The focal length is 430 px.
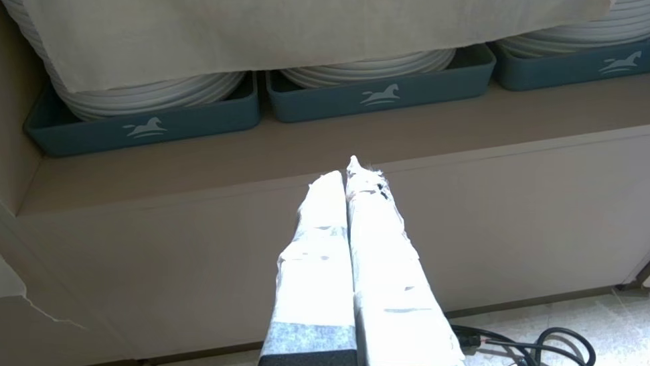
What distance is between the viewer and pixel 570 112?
1.583 ft

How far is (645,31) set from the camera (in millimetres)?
493

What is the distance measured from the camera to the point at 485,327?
0.705 meters

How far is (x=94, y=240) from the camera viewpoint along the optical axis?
452 mm

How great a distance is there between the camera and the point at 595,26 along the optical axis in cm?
47.2

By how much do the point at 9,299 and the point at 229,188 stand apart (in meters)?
0.323

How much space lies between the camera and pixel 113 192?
0.433 meters

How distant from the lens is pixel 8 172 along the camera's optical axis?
41.8cm

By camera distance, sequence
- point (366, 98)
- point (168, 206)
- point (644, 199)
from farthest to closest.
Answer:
point (644, 199) → point (366, 98) → point (168, 206)

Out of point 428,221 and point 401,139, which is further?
point 428,221

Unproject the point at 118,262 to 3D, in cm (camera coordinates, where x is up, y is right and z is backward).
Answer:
(-9.2, -23.9, -48.2)

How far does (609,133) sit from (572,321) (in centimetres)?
39.8

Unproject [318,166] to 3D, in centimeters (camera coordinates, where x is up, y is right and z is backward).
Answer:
(1.6, -0.6, -44.3)

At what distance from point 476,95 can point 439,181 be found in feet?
0.380

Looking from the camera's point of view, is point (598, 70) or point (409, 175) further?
point (598, 70)

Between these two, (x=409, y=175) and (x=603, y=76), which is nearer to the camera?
(x=409, y=175)

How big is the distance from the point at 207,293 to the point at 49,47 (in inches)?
13.02

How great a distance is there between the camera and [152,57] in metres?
0.421

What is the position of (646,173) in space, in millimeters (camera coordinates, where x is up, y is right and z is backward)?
(11, 388, -524)

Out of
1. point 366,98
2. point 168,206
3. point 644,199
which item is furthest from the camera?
point 644,199

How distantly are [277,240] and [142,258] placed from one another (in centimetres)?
15.7

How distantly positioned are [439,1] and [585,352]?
0.591m

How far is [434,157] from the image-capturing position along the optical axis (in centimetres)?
44.7
